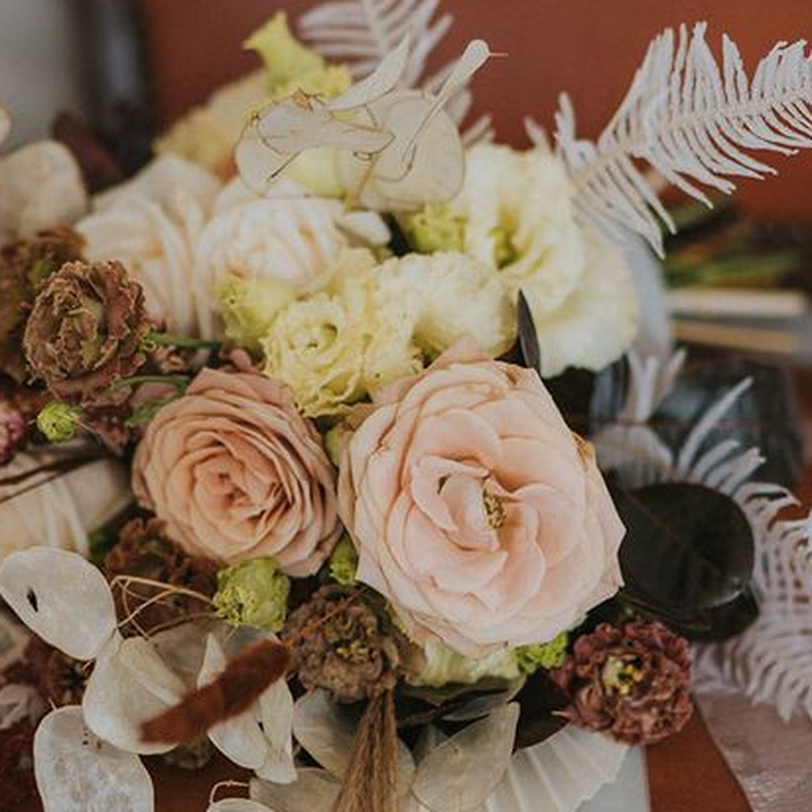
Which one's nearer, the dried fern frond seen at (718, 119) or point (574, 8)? the dried fern frond seen at (718, 119)
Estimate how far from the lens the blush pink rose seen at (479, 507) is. 67.3 cm
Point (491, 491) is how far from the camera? 67.8 cm
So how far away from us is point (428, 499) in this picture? 67.4 cm
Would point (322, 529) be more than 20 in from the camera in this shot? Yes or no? yes
